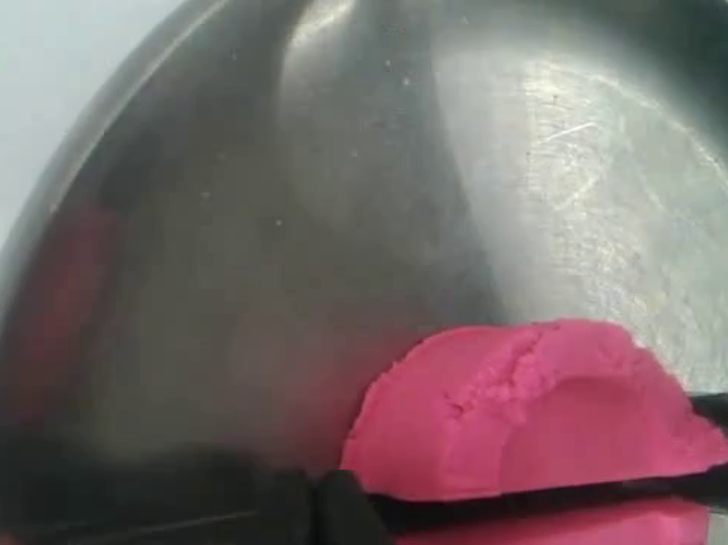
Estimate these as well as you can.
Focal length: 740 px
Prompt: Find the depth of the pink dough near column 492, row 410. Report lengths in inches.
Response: 4.9

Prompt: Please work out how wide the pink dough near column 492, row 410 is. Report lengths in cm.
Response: 2.8

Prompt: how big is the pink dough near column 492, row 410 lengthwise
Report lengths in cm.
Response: 6.2

